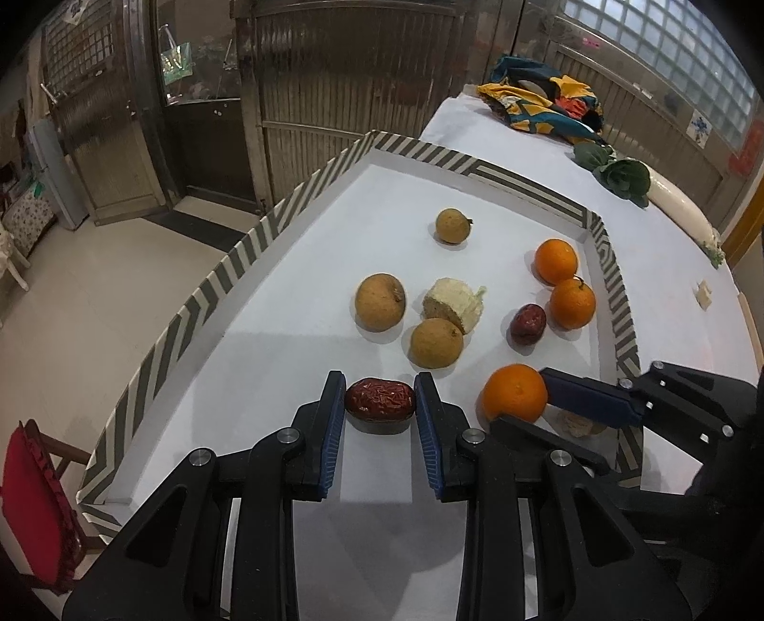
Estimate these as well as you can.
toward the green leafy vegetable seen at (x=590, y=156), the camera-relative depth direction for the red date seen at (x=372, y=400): farther
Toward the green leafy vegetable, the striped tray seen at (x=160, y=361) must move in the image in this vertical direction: up.
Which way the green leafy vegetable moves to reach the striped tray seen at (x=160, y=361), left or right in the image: left.
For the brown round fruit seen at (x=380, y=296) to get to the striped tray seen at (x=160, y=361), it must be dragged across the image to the left.
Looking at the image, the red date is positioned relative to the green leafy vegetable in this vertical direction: down.
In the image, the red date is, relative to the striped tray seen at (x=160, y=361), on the right.
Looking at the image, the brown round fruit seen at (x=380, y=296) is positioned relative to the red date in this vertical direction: up.
